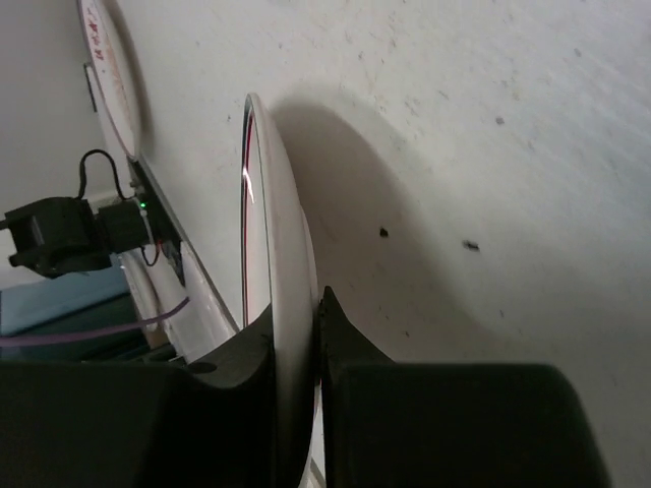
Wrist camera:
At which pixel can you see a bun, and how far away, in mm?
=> I'd need a view that shows the bun, and this one doesn't.
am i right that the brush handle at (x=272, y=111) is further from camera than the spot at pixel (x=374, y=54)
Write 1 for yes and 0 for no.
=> I'd need a view that shows the brush handle, and this one doesn't.
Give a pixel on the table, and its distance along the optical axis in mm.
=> (x=488, y=122), 94 millimetres
